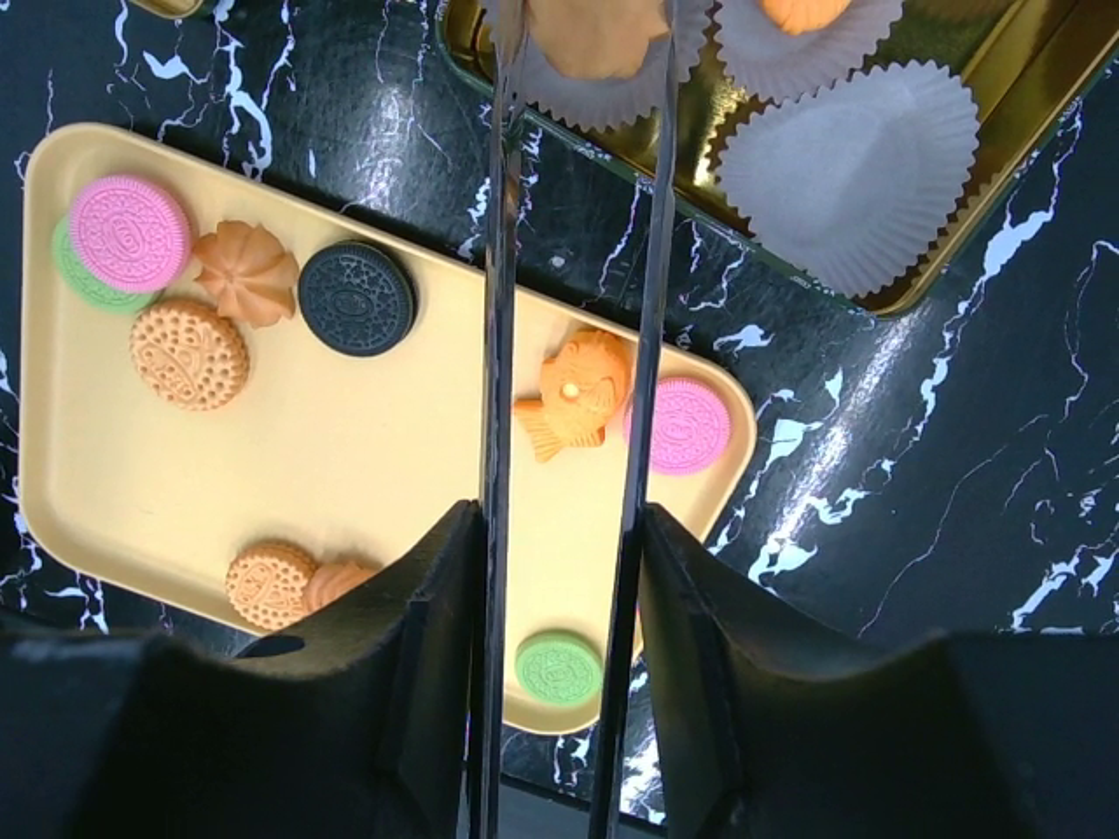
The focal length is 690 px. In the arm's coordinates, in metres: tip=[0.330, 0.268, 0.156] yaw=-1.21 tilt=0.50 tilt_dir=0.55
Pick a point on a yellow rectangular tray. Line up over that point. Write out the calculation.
Yellow rectangular tray: at (1027, 53)
Spot straight below the gripper: (594, 357)
Error right in the picture ≈ 0.139 m
Error up in the picture ≈ 0.103 m
Picture right, in the arm's axes = (cos(yaw), sin(yaw)) = (cos(-1.21), sin(-1.21)) = (0.353, -0.936)
Picture up, in the arm's axes = (-sin(yaw), cos(yaw)) = (0.936, 0.353)
Move = error right * picture right + error up * picture up = 0.139 * (0.353, -0.936) + 0.103 * (0.936, 0.353) = (0.145, -0.094) m
Goal = tip + move = (0.330, 0.268) + (0.145, -0.094) = (0.475, 0.174) m
Length of the move = sqrt(0.145^2 + (-0.094)^2) = 0.173 m
Lined up before moving (within 0.02 m)? 0.173 >= 0.02, so no
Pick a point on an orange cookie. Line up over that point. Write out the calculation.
Orange cookie: at (187, 350)
Spot straight below the gripper: (594, 357)
Error right in the picture ≈ -0.172 m
Error up in the picture ≈ -0.002 m
Picture right, in the arm's axes = (cos(yaw), sin(yaw)) = (cos(-1.21), sin(-1.21)) = (0.353, -0.936)
Picture up, in the arm's axes = (-sin(yaw), cos(yaw)) = (0.936, 0.353)
Move = error right * picture right + error up * picture up = -0.172 * (0.353, -0.936) + (-0.002) * (0.936, 0.353) = (-0.063, 0.160) m
Goal = tip + move = (0.330, 0.268) + (-0.063, 0.160) = (0.267, 0.428) m
Length of the move = sqrt((-0.063)^2 + 0.160^2) = 0.172 m
Lined up before moving (within 0.02 m)? 0.172 >= 0.02, so no
